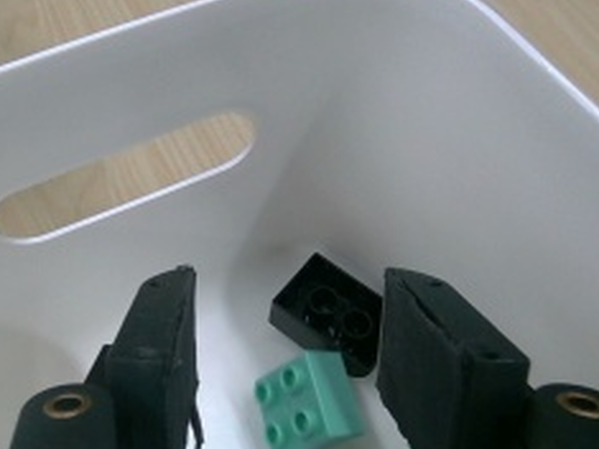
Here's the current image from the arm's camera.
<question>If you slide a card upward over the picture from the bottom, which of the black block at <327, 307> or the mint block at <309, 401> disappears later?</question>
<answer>The black block.</answer>
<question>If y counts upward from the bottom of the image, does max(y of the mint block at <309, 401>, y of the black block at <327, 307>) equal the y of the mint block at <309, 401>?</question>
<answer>No.</answer>
